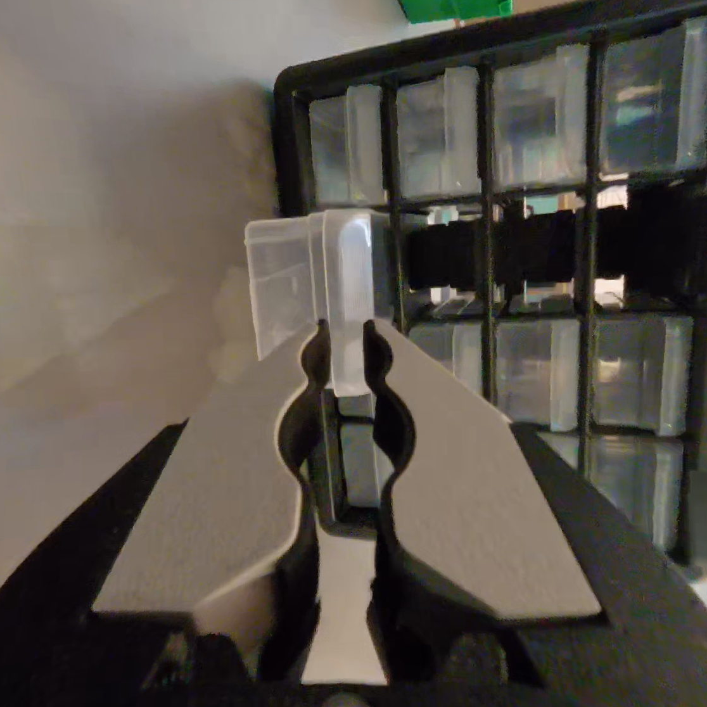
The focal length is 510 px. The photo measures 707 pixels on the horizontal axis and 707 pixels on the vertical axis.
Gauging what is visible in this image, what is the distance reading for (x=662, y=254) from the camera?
24.9cm

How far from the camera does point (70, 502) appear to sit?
156 millimetres

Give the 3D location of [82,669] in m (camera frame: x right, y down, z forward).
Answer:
(-0.031, 0.036, 0.055)

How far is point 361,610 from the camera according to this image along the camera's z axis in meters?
0.401

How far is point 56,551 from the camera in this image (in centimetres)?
6.9

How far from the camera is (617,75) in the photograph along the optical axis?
22.5 cm

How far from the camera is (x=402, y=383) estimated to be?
4.16 inches

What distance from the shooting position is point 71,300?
6.27 inches

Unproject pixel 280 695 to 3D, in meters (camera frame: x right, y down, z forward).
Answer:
(-0.008, 0.035, 0.050)

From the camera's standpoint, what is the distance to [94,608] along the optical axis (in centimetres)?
6.2

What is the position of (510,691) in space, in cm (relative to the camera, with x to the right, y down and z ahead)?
(1.6, 3.5, 5.1)

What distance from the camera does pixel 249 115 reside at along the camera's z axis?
0.258 m
